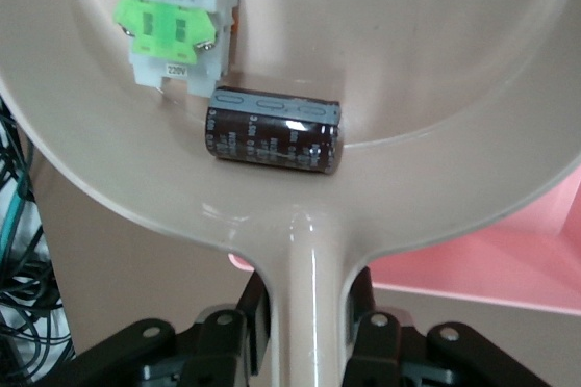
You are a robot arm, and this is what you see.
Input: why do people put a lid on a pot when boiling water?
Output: it traps the heat so the water boils faster.
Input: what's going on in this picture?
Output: a black gripper is around the handle of a glossy beige scoop holding a dark cylindrical capacitor and a green and white electrical part, with a pink container and some cables nearby.
Input: Which one's nearer, the object located at (273, 129) or the pink bin located at (541, 250)? Tell me briefly.
Output: Going with the object located at (273, 129).
Input: Test: the object located at (273, 129) width greater than 18 millimetres?
Output: Yep
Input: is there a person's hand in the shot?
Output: no, there isn't
Input: What's the distance from my viewpoint to the beige dustpan located at (437, 21)? Tell me briefly.
Output: I'd say 173 millimetres.
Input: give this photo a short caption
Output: electronic parts in a beige scoop
